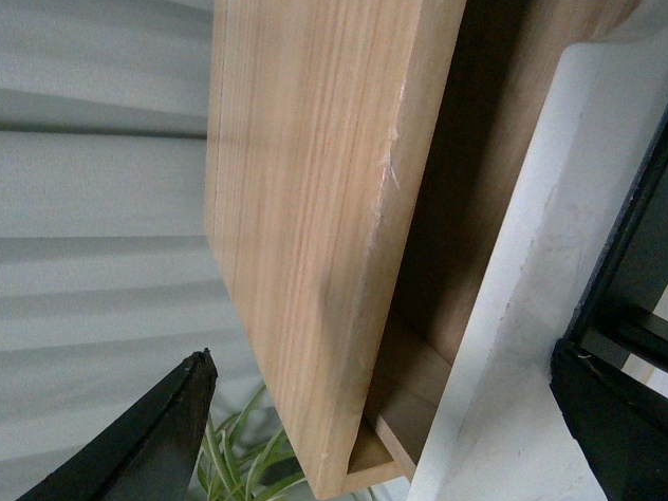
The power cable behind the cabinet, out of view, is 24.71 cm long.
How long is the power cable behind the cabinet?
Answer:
24.71 cm
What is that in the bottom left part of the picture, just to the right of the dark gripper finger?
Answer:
It is a plant with long, thin green leaves.
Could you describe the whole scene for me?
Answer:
A tilted close-up shows a light wooden panel with a shadowy recess beside it, and a smooth white object on the right. Dark gripper fingers reach in from the lower corners. Pale folded fabric hangs on the left, with some green leaves below it.
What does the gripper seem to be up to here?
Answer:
It seems to be handling a white, flat-sided object next to a wooden piece of furniture.
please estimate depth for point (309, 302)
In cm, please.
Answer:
Its depth is about 15.6cm.
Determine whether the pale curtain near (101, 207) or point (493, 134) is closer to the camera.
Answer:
Point (493, 134), by the look of it.
